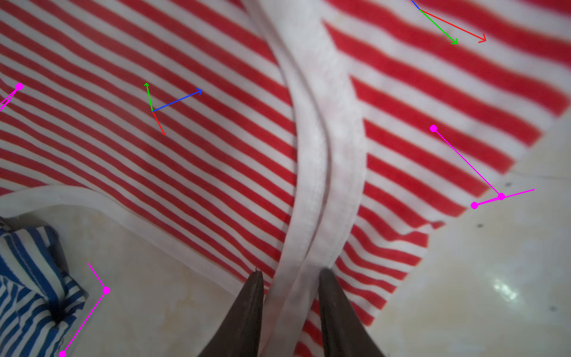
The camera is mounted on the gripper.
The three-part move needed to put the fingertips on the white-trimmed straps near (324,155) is one inch to the right, two inches up and one inch forward.
